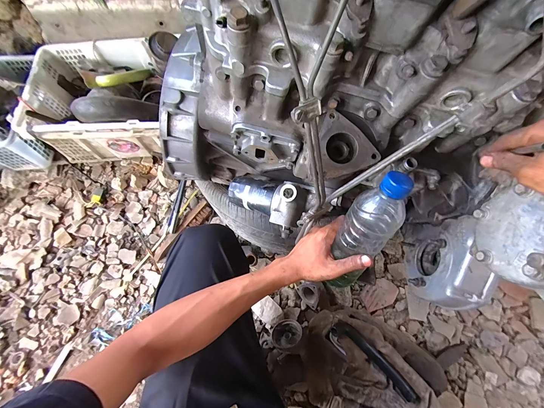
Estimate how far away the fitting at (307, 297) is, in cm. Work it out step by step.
Edges: (313, 282), (313, 310)
Actual size ~ 7.7 cm
Apparent size = 310 - 282 = 28 px
Focal length ~ 250 px
Depth = focal length * actual size / apparent size = 250 * 7.7 / 28 = 68.8 cm
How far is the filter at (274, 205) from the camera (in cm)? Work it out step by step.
Edges: (233, 180), (297, 226)
Actual size ~ 16.4 cm
Apparent size = sqrt((297 - 233)**2 + (226 - 180)**2) = 79 px
Depth = focal length * actual size / apparent size = 250 * 16.4 / 79 = 51.9 cm
